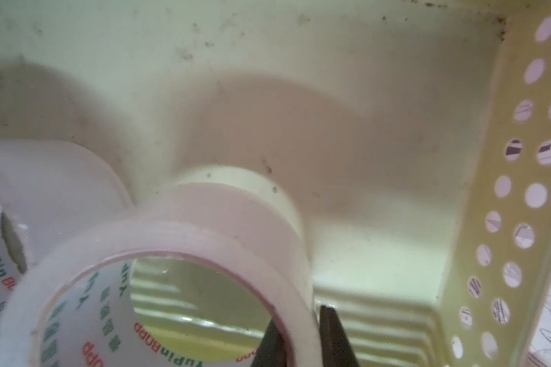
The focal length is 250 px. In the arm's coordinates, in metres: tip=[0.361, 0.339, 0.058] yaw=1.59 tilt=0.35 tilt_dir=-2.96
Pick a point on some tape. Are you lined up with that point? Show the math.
Tape: at (78, 353)
Spot straight below the gripper: (306, 324)
Gap right in the picture ≈ -0.078 m
Gap up in the picture ≈ -0.004 m
Picture right, in the arm's axes = (cos(yaw), sin(yaw)) = (cos(1.59), sin(1.59)) = (-0.019, 1.000)
Picture up, in the arm's axes = (-sin(yaw), cos(yaw)) = (-1.000, -0.019)
Move = gap right * picture right + gap up * picture up = -0.078 * (-0.019, 1.000) + (-0.004) * (-1.000, -0.019) = (0.005, -0.078) m
Target = tip + move = (0.361, 0.339) + (0.005, -0.078) = (0.366, 0.261) m
Distance to move = sqrt(0.005^2 + (-0.078)^2) = 0.078 m
Lined up (within 0.02 m)? 0.078 >= 0.02, so no
